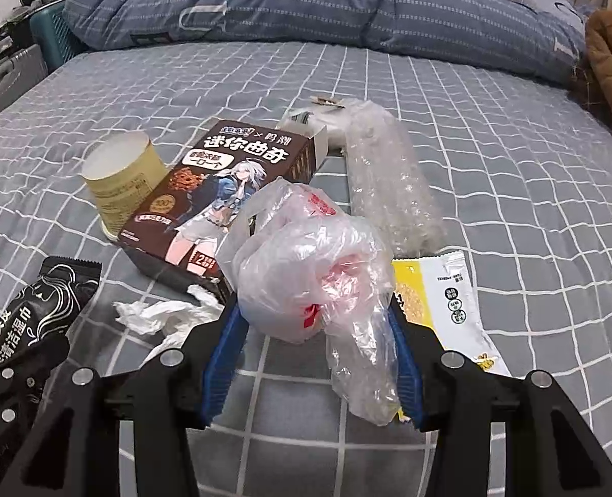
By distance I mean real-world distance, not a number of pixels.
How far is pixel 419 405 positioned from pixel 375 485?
0.111 metres

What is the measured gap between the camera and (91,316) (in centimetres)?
19.3

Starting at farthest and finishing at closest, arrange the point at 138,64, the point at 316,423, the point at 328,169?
the point at 138,64
the point at 328,169
the point at 316,423

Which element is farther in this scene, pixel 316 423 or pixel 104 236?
pixel 104 236

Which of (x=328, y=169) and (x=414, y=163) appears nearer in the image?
(x=414, y=163)

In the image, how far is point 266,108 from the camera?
38.9 cm

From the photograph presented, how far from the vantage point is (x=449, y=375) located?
6.8cm

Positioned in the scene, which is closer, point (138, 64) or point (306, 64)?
point (306, 64)

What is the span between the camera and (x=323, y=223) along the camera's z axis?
98mm

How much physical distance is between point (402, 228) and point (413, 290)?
44 millimetres

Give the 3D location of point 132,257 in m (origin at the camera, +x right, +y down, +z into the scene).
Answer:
(-0.125, 0.009, 0.202)

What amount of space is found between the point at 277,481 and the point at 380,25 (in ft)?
2.542

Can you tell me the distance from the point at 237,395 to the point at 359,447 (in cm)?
7.3

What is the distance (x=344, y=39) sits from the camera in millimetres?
609

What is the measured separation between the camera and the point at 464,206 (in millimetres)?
268

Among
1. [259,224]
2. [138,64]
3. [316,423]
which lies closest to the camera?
[259,224]

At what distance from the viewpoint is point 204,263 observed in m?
0.175

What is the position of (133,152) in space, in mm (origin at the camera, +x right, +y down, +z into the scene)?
(-135, -72, 210)

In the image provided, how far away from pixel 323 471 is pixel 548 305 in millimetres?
211

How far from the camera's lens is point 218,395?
0.074 m

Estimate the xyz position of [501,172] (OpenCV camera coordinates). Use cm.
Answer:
(22.3, -8.3, 30.1)

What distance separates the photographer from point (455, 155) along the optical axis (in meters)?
0.320

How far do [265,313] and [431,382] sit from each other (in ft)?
0.170
